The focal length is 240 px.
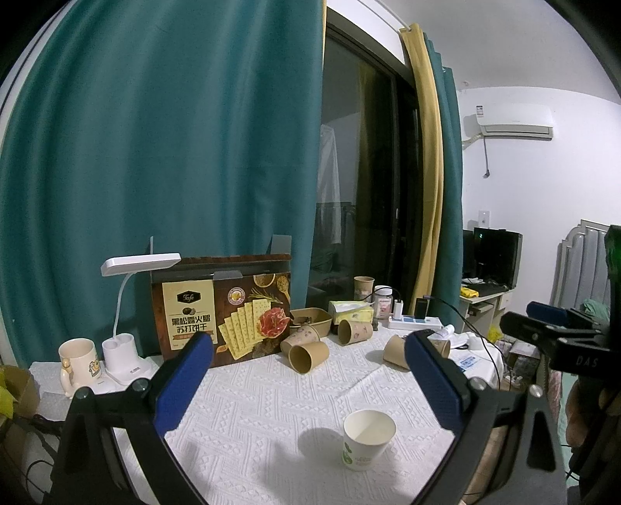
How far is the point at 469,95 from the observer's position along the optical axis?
5.034 ft

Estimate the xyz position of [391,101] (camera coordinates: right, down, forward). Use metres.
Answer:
(0.513, -1.003, 1.153)

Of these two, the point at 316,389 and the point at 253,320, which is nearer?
the point at 316,389

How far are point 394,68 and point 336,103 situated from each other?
1.884 feet

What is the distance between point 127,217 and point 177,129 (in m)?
0.237

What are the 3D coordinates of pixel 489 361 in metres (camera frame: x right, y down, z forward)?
(0.510, 0.271, 0.485)

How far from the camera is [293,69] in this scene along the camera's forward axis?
0.521 meters

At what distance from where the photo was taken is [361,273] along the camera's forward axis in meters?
1.465

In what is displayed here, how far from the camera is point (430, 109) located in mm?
976

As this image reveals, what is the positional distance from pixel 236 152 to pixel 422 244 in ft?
3.194

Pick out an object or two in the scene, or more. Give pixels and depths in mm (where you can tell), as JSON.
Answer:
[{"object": "mug", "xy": [77, 362]}, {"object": "white paper cup", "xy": [366, 439], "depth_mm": 231}, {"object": "white-clothed table", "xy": [264, 392], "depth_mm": 428}, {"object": "cracker box", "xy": [222, 310], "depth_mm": 490}, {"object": "white desk lamp", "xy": [124, 349], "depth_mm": 383}]

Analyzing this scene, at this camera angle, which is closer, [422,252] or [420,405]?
[420,405]

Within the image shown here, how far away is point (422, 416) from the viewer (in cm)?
34.4

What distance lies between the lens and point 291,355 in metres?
0.530

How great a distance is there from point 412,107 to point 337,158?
675 millimetres

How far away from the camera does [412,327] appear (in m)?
0.720

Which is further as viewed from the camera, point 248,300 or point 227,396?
point 248,300

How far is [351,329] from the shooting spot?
2.042 ft
